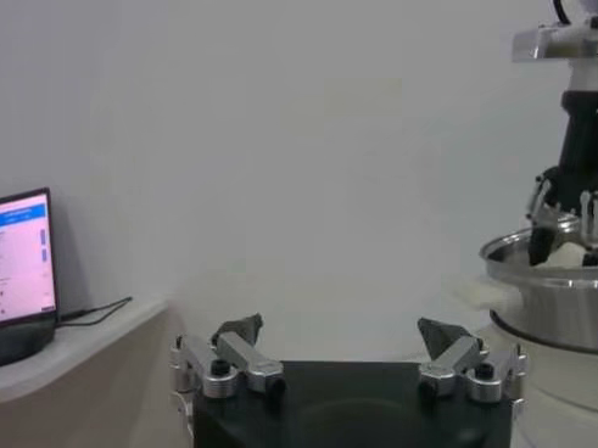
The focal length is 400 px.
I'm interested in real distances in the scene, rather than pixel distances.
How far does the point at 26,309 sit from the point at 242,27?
0.645m

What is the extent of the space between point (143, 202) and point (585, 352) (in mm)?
724

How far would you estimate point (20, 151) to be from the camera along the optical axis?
2.656 ft

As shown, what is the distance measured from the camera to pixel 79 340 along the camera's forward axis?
23.39 inches

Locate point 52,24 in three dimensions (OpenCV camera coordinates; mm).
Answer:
(-460, -373, 780)

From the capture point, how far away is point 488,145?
684mm

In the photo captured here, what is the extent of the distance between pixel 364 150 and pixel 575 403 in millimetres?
496

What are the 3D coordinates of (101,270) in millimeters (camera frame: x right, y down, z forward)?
(-382, 91, 803)

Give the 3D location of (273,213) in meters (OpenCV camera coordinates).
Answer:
(-0.046, -0.019, 0.748)

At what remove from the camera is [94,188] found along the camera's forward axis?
2.603ft

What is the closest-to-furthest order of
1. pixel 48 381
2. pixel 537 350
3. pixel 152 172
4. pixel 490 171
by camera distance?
pixel 537 350, pixel 48 381, pixel 490 171, pixel 152 172

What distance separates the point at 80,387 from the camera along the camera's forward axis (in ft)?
2.715

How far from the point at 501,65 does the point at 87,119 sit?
765mm

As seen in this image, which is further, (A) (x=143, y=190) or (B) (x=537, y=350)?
(A) (x=143, y=190)

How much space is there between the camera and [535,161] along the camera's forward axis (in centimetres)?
67.5

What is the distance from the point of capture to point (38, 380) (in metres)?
0.464

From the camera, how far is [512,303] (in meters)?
0.357

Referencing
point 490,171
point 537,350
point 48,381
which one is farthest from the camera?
point 490,171

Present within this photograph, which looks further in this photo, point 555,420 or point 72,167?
point 72,167

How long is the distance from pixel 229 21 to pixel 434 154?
0.439 metres

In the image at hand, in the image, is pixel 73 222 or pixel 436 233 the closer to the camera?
pixel 436 233

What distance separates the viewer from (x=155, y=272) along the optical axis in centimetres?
78.8

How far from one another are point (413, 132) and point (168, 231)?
1.609 feet
